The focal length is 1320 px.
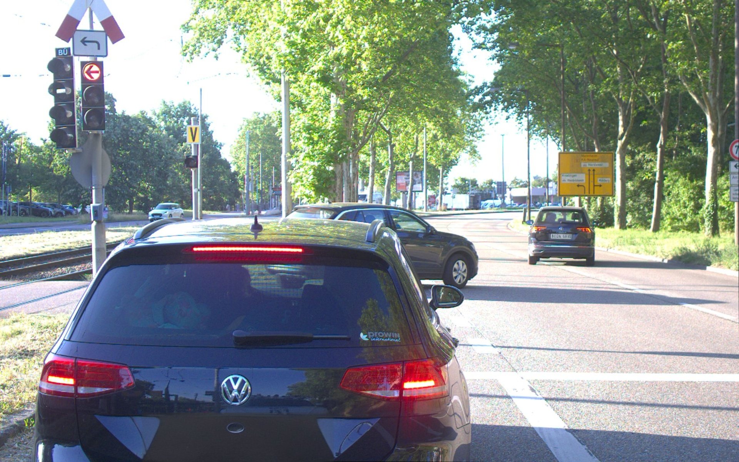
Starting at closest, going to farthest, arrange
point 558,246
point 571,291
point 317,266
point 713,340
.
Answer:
point 317,266 < point 713,340 < point 571,291 < point 558,246

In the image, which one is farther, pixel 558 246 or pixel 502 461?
pixel 558 246

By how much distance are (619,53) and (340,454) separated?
73.1 m

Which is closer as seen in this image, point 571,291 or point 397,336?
point 397,336

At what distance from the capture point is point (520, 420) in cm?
946

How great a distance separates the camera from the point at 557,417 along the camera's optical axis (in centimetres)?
964

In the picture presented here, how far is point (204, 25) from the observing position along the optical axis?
6347 cm

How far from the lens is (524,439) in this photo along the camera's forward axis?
28.8 ft

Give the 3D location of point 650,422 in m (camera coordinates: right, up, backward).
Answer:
(2.03, -1.40, -9.46)

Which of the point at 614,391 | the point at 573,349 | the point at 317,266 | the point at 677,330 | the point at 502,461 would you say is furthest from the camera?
the point at 677,330

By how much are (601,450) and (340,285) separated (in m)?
4.11

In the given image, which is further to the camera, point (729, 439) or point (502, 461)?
point (729, 439)

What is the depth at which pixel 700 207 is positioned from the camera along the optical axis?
73.5 meters

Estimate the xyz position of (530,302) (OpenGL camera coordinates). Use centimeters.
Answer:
(261, -120, -2109)

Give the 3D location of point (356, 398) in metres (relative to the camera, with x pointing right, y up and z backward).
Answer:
(-0.04, -0.62, -4.75)

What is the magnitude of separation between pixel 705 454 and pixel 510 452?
1244 millimetres

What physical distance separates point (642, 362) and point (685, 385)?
1662mm

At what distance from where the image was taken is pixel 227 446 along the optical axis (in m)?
4.81

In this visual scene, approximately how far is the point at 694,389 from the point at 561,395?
51.1 inches

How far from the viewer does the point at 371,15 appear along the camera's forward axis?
1340 inches

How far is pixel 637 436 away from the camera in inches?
353

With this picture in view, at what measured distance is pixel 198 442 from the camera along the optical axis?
4742mm

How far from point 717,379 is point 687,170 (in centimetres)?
6469
